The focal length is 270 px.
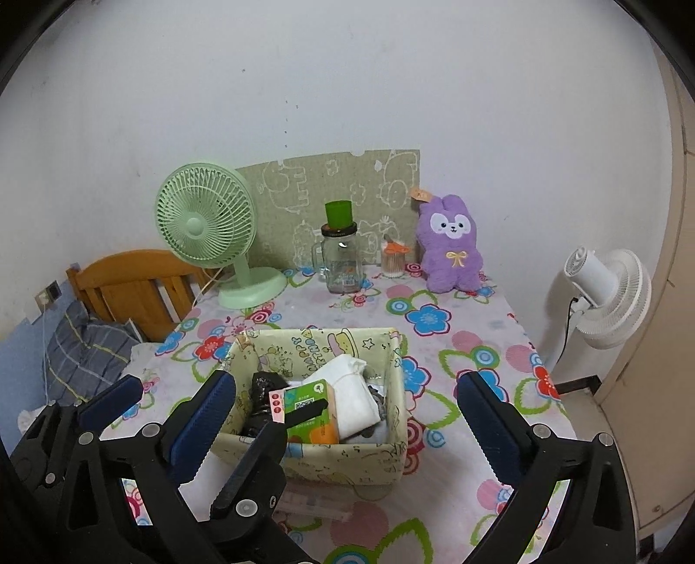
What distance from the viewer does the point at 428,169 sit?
1.795 feet

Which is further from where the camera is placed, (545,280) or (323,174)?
(545,280)

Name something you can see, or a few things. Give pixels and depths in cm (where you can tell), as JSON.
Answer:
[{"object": "small jar", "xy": [393, 260], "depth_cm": 58.8}, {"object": "white floor fan", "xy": [608, 300]}, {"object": "green cap", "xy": [339, 214], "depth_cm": 49.5}, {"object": "purple plush rabbit", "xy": [452, 243], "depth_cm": 51.1}, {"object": "green desk fan", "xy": [209, 226], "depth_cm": 41.9}, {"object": "patterned board", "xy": [304, 191], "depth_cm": 60.3}]

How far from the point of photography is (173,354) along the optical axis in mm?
442

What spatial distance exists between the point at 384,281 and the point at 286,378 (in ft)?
1.088

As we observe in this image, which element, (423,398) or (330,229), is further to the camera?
(330,229)

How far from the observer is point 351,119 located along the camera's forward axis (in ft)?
1.648

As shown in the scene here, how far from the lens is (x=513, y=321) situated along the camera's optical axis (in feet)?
1.418

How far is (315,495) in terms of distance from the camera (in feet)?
0.696

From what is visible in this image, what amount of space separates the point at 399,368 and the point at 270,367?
18.5 centimetres

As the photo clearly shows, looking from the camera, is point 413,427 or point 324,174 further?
point 324,174

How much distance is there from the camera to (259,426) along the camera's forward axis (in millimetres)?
267

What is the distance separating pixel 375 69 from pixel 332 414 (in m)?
0.651

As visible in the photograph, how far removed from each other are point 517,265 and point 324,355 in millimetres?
624

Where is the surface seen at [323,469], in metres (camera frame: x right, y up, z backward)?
(-0.020, -0.160, -0.210)

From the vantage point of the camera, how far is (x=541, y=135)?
445 millimetres

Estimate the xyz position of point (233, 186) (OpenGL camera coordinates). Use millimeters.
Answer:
(-193, 191, -405)

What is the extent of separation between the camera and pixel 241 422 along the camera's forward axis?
28.0cm
